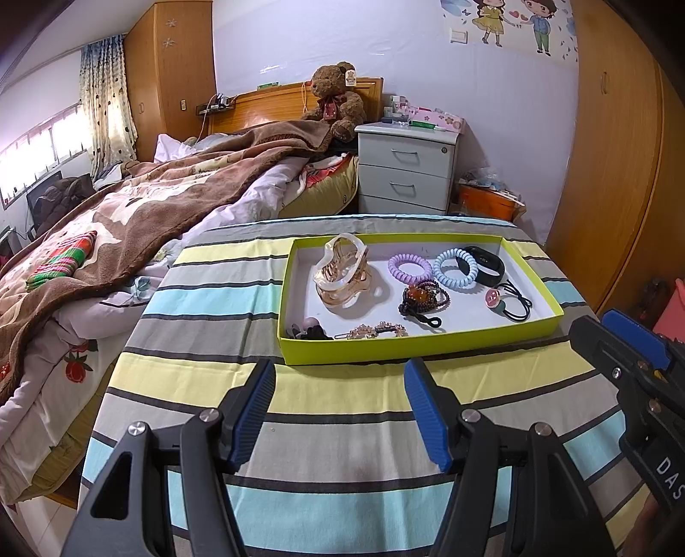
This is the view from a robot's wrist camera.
How much distance separates the camera from pixel (467,270)?
A) 11 inches B) 19 inches C) 6 inches
A
What's the depth of pixel (430,112) in this frame?
A) 19 inches B) 10 inches C) 38 inches D) 5 inches
C
Is pixel (242,510) at less than 3 inches from the camera?
A) Yes B) No
B
What depth does the camera see pixel (138,175) at?
A) 24 inches B) 49 inches C) 12 inches D) 6 inches
B
Okay, pixel (409,393) versus pixel (455,363): which one's closer to the camera?
A) pixel (409,393) B) pixel (455,363)
A
